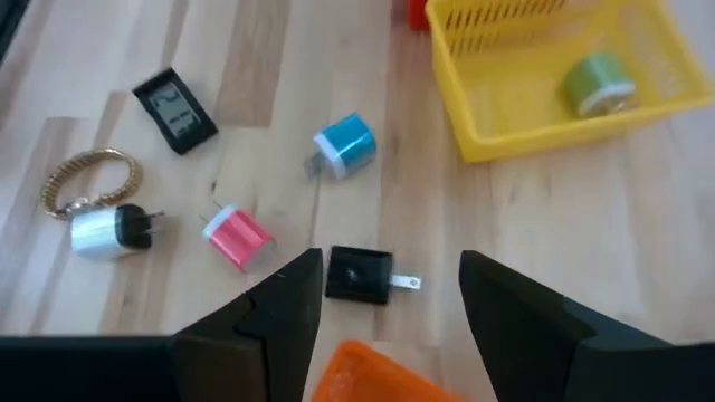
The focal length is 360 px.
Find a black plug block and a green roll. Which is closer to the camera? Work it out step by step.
Black plug block: at (360, 274), depth ≈ 21.0 cm
Green roll: at (598, 83), depth ≈ 25.0 cm
Compare the depths: 21.0 < 25.0
Answer: black plug block
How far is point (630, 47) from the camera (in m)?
0.256
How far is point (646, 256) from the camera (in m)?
0.242
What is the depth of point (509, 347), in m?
0.077
